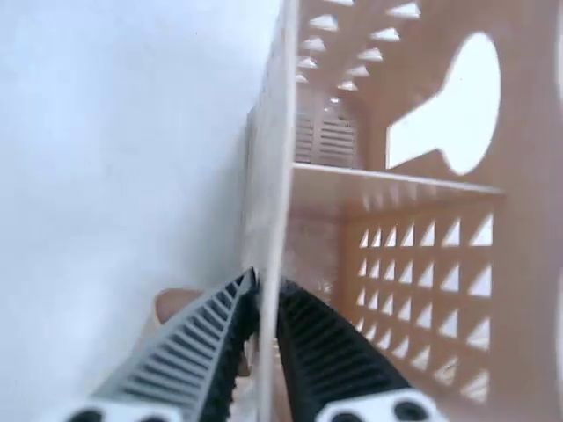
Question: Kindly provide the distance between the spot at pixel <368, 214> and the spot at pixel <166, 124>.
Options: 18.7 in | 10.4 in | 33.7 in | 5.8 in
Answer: 5.8 in

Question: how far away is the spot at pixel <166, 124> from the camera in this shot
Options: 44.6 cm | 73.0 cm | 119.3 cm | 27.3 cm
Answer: 27.3 cm

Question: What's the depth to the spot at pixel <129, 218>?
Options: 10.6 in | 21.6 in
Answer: 10.6 in

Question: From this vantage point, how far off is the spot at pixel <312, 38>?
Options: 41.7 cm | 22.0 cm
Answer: 22.0 cm

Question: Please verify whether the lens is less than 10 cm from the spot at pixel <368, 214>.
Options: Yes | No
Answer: No

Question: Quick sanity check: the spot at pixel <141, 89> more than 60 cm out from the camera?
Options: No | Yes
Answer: No

